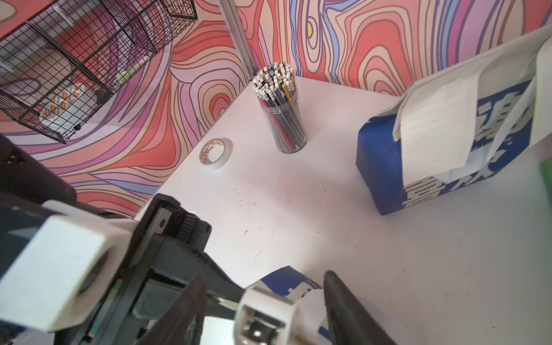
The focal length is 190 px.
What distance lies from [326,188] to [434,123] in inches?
9.61

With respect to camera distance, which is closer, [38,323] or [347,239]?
[38,323]

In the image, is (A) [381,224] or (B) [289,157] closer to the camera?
(A) [381,224]

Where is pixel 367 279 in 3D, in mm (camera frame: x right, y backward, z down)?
(174, -331, 172)

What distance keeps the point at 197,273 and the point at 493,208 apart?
1.543ft

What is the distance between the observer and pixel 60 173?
1.536ft

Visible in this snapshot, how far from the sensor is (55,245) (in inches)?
2.76

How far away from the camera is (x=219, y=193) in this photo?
1.701 ft

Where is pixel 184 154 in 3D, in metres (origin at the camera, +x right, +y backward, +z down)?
(-0.298, -0.699, -0.059)

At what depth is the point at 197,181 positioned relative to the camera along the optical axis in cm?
56.5

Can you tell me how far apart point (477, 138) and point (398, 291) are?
237 millimetres

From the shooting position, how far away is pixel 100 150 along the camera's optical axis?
1.678 feet

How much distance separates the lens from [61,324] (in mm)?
71

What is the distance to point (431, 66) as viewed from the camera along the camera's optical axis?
41.7cm

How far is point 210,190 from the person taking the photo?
534 mm

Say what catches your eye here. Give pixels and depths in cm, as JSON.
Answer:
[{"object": "pen cup", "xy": [282, 118], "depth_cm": 41.1}, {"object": "pink-and-white stapler", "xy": [265, 313], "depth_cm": 10.1}, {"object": "tape roll", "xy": [214, 152], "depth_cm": 59.0}]

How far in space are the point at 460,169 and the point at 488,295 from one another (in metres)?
0.176

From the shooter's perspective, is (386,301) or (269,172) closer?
(386,301)
